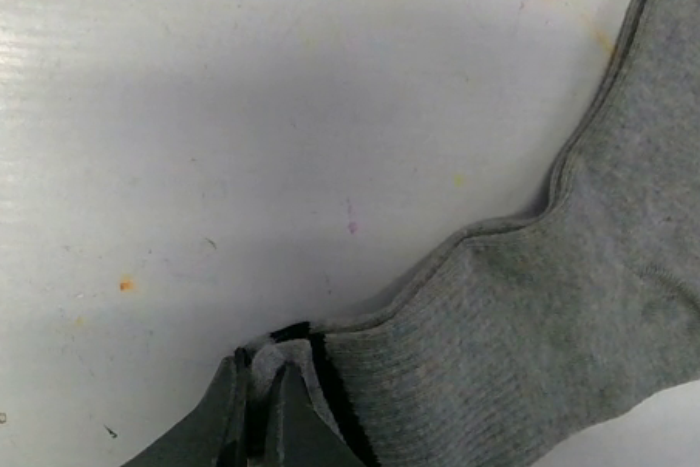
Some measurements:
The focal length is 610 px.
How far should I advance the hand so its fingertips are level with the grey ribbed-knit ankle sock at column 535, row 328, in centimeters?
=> 2.7 centimeters
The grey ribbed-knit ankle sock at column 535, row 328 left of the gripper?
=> no
